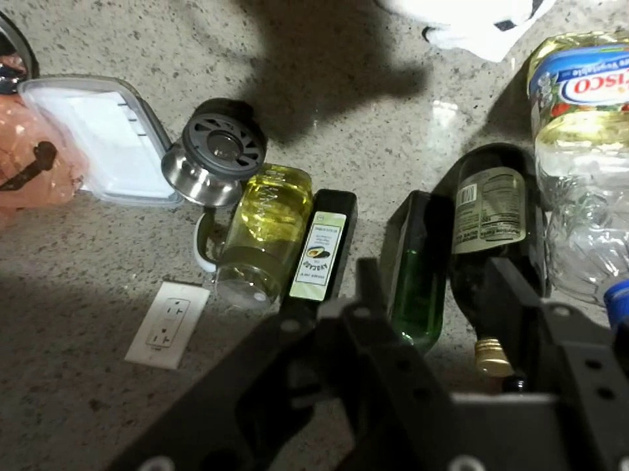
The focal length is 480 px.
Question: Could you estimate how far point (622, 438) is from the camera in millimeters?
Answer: 72 mm

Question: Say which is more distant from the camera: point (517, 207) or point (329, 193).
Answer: point (329, 193)

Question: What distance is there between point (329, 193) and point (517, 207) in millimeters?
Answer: 253 mm

